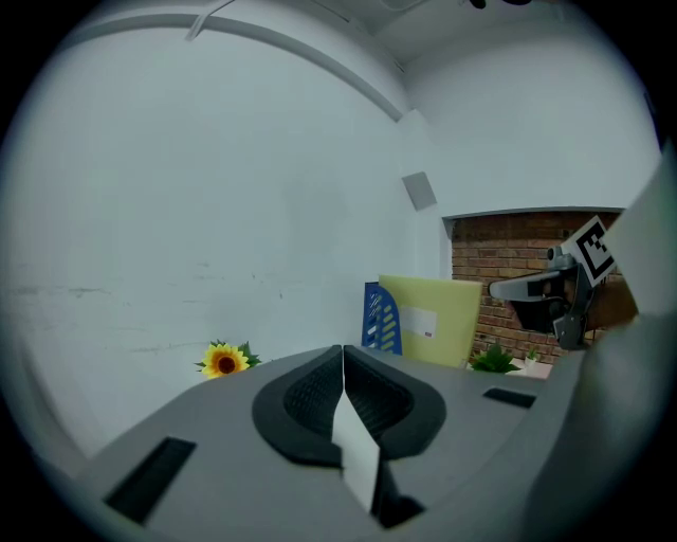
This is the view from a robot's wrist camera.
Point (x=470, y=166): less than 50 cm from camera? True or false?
False.
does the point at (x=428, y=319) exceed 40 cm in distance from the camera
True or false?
False.
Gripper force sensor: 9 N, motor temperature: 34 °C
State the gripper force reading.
9 N
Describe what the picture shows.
A fisheye view past dark gripper fingers shows a white-walled room with a sunflower, a blue slotted holder, a pale yellow panel, a brick wall section, and another gripper-like device with a black-and-white square marker on the right.
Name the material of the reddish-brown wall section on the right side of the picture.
Brick
